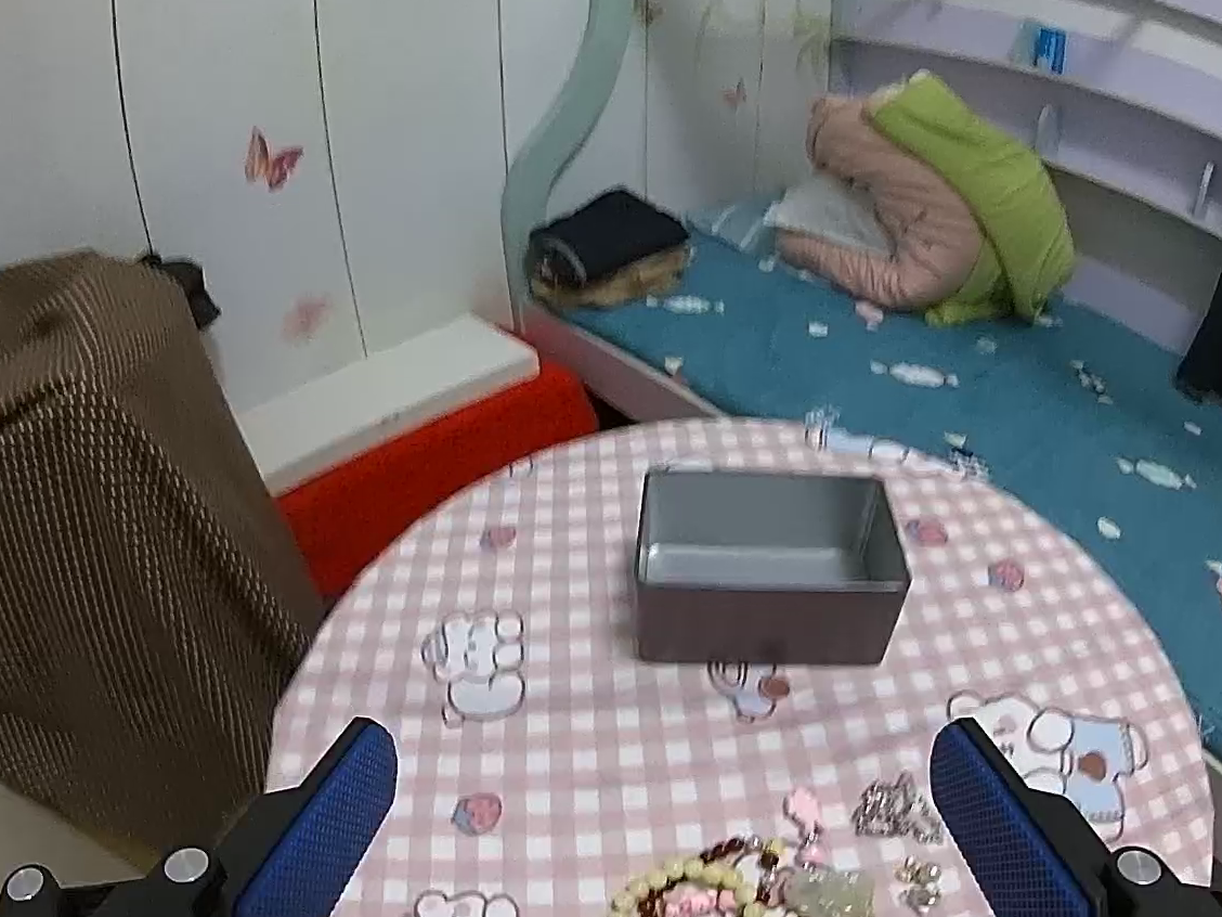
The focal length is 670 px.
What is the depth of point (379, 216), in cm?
118.5
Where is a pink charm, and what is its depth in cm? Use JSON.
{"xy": [806, 809], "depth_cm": 30.3}
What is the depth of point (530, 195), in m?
1.366
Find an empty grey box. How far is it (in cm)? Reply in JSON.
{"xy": [772, 565], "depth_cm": 43.1}
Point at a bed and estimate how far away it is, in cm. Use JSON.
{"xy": [989, 383], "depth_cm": 116.3}
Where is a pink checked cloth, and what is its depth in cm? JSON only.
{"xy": [579, 771], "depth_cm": 32.6}
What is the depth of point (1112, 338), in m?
1.358
